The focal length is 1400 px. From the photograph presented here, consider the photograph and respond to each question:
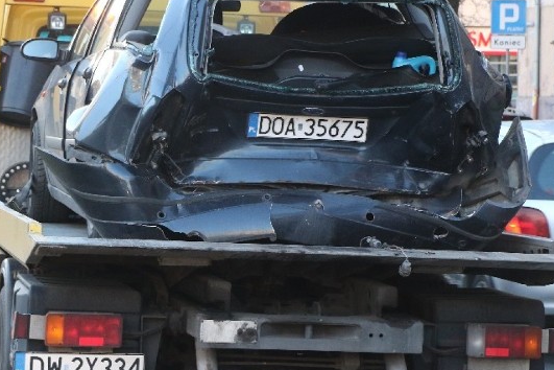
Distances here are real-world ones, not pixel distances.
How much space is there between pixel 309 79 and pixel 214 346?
1.19m

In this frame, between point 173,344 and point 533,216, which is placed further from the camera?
point 533,216

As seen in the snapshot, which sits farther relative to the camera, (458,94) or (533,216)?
(533,216)

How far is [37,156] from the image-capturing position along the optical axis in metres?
7.88

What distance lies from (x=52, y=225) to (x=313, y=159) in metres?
1.95

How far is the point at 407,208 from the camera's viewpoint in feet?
19.0

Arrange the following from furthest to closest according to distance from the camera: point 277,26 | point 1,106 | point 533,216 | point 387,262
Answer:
point 1,106
point 533,216
point 277,26
point 387,262

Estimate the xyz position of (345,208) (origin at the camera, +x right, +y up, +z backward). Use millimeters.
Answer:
(278, -95, -5703)

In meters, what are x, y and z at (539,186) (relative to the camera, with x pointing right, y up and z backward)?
(1.70, -0.01, -9.19)

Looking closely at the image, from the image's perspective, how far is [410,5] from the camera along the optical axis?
20.5 feet

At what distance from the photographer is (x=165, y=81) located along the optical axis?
569 cm

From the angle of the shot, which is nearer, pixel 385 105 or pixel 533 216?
pixel 385 105

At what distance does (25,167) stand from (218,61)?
509 cm

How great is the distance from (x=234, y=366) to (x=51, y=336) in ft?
3.04

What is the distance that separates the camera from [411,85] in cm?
603

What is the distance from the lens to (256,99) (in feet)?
19.0

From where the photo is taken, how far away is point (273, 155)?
586 cm

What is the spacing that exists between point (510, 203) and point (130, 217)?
1.61 metres

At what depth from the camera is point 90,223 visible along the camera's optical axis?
6.03 metres

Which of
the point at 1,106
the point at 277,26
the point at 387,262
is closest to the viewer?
the point at 387,262

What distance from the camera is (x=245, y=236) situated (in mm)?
5607

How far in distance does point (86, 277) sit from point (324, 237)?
1.01m

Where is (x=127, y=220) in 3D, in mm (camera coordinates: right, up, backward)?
(-607, -142, -5699)
